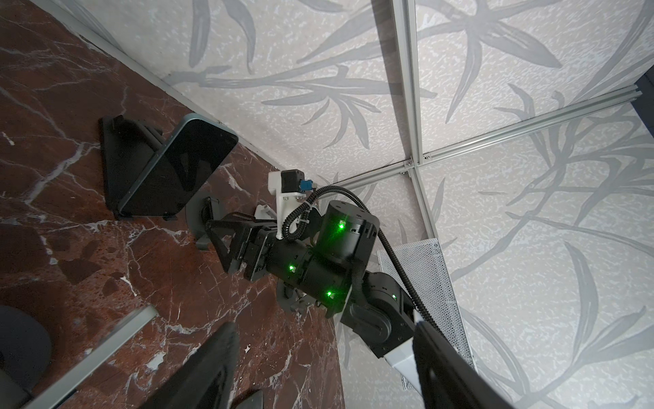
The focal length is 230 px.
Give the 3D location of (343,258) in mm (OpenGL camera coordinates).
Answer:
(21, -61, -274)

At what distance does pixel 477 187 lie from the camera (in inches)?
28.68

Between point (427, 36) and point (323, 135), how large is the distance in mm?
304

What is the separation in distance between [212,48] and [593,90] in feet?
3.057

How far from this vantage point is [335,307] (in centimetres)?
28.4

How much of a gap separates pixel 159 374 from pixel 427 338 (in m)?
0.341

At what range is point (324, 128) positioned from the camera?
23.66 inches

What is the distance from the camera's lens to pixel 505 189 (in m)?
0.697

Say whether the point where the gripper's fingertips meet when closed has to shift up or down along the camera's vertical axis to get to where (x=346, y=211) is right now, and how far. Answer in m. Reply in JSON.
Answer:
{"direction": "up", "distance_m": 0.043}

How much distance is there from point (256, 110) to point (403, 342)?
0.481m

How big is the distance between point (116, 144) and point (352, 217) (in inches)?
12.05

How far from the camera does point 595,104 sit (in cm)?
64.1

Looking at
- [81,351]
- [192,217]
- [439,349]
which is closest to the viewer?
[439,349]

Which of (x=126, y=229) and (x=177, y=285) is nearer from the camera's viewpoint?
(x=126, y=229)

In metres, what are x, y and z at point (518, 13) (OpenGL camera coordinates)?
(0.332, 0.307, -0.395)

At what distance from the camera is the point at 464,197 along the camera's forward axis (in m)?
0.737

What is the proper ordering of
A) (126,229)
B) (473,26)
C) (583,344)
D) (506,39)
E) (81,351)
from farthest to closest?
(583,344) > (506,39) > (473,26) > (126,229) > (81,351)

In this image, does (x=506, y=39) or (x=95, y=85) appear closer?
(x=95, y=85)

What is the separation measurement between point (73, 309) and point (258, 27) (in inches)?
15.78

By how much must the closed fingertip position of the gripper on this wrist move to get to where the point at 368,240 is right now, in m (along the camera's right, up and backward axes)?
(0.050, 0.011, -0.173)

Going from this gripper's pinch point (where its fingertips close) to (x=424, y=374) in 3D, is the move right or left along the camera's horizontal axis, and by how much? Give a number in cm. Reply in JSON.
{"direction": "right", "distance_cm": 3.7}

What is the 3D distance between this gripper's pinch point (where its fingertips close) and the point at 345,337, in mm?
778

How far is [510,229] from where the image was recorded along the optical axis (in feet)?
2.201

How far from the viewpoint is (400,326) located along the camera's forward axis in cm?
25.8

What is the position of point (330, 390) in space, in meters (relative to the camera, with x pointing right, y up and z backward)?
(0.012, -0.478, -0.629)

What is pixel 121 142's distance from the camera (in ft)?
0.957

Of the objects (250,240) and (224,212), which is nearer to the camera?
(250,240)
